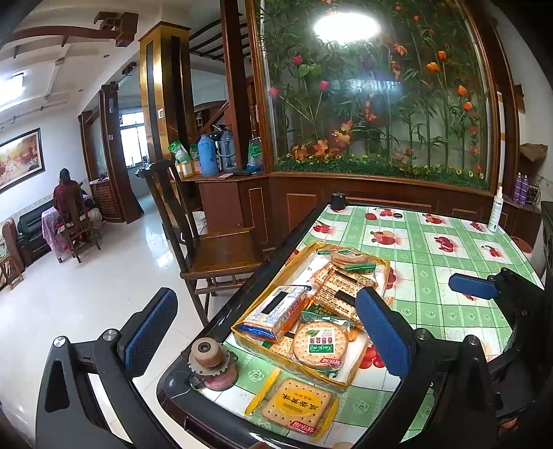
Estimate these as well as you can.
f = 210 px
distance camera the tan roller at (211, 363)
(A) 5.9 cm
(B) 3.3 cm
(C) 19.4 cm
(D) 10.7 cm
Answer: (C) 19.4 cm
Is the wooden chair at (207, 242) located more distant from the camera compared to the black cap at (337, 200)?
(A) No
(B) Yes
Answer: (B) Yes
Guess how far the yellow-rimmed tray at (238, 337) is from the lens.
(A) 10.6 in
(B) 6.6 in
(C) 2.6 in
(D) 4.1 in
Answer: (A) 10.6 in
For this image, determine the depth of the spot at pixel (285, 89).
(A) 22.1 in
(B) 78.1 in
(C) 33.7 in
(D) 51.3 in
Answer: (D) 51.3 in
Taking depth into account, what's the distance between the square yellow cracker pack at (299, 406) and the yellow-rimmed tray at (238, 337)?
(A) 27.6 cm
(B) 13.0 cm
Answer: (B) 13.0 cm
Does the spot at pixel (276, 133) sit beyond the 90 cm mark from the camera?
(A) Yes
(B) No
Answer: (A) Yes
